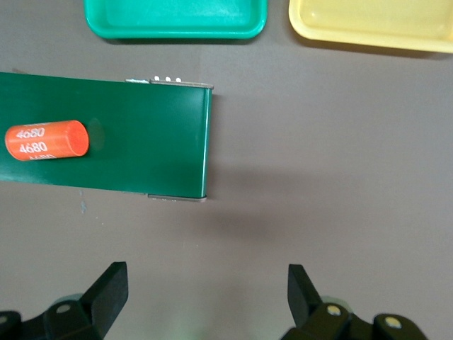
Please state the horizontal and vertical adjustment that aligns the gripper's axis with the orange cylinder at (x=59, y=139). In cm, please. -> 19.4 centimetres to the left; 7.8 centimetres up
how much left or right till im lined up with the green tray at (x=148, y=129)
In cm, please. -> 9.3 centimetres to the left
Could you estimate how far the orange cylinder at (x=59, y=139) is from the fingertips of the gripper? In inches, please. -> roughly 10.8 inches
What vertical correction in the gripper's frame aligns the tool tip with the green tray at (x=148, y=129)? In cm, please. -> 9.2 centimetres up
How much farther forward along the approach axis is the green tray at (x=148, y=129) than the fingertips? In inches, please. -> roughly 8.4 inches
